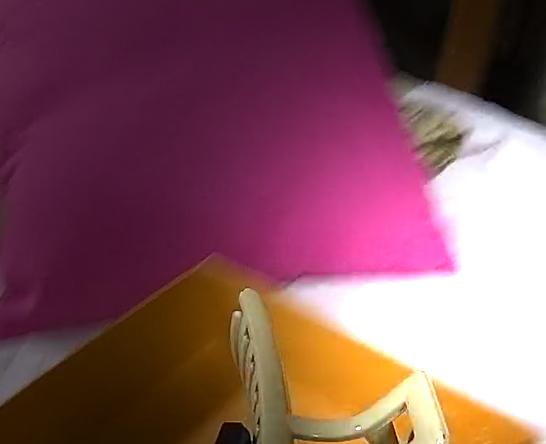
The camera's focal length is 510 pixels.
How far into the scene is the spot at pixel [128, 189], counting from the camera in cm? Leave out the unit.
30.1

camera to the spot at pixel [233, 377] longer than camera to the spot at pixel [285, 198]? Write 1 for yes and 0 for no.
0

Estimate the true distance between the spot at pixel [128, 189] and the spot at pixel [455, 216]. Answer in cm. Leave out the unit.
37.6

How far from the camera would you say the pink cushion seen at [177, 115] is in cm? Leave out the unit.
31.8

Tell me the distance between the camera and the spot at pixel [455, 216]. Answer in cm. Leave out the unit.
53.9

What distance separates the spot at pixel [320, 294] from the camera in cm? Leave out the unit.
37.8

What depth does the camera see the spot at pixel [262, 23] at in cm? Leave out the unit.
37.3

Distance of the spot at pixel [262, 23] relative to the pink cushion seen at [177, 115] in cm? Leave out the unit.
11.4

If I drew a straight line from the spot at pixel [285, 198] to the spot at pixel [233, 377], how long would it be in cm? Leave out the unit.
13.6

